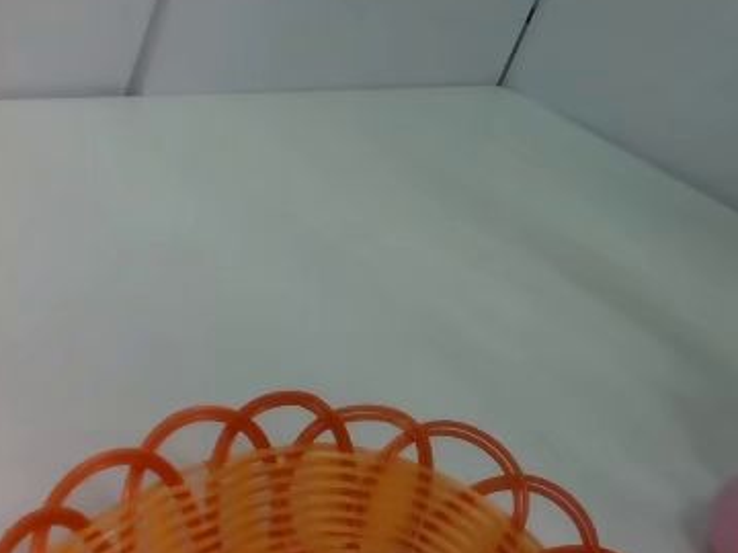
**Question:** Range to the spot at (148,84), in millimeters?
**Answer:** 588

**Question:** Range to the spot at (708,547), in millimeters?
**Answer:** 412

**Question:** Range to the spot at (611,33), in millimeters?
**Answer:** 828

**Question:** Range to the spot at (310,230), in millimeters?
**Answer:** 523

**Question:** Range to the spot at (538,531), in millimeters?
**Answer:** 383

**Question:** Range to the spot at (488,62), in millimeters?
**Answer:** 824

